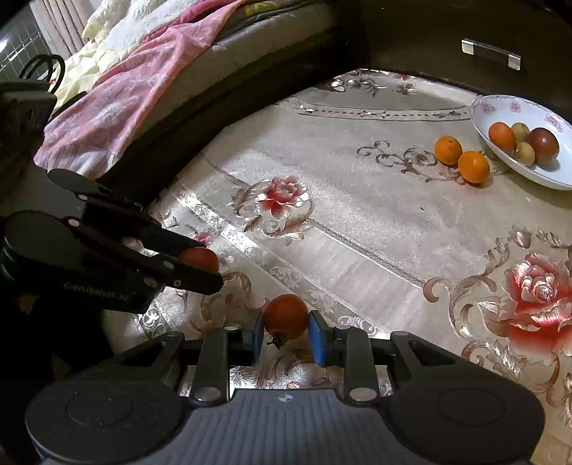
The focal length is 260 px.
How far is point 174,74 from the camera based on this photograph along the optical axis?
24.4 centimetres

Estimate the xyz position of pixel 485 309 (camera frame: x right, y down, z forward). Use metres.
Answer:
(0.141, 0.041, 0.147)

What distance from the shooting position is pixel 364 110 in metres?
0.321

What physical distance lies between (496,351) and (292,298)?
146 millimetres

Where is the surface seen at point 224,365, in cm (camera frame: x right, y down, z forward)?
(-1.8, 3.2, 6.9)

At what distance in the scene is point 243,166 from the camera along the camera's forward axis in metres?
0.310

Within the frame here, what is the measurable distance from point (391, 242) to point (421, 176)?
0.087 meters

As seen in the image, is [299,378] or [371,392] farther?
[299,378]

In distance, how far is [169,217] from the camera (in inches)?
11.70

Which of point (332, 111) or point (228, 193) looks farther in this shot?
point (332, 111)

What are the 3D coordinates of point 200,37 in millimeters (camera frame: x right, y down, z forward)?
(-120, -297, 259)

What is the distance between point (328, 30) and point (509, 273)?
1.651 feet

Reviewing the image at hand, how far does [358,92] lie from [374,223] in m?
0.270

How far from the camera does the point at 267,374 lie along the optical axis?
175 mm

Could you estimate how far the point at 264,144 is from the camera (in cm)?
32.4

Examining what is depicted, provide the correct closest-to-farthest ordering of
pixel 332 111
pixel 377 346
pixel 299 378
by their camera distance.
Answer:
pixel 377 346, pixel 299 378, pixel 332 111

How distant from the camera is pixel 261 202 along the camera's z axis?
0.270 m

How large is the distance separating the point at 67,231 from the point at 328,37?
532mm

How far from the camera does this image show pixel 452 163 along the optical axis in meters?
0.222

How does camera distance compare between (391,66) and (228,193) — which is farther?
(391,66)

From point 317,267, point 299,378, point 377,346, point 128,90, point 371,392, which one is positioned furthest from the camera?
point 128,90

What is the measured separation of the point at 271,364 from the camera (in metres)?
0.178

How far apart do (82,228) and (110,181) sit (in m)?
0.213
